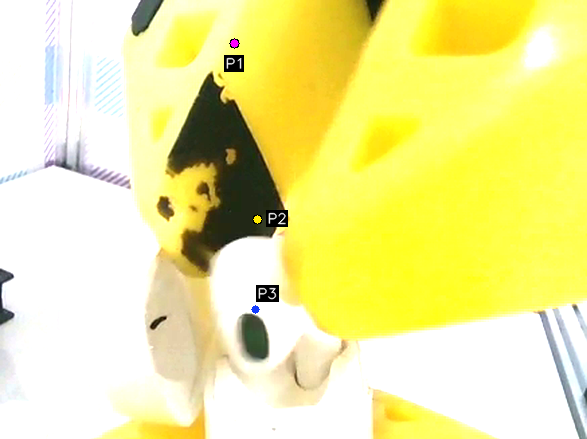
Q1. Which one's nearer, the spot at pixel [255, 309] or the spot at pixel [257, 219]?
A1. spot at pixel [255, 309]

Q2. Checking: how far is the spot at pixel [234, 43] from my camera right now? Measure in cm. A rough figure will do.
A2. 7

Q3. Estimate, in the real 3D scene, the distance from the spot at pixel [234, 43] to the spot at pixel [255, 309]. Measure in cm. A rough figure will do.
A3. 3

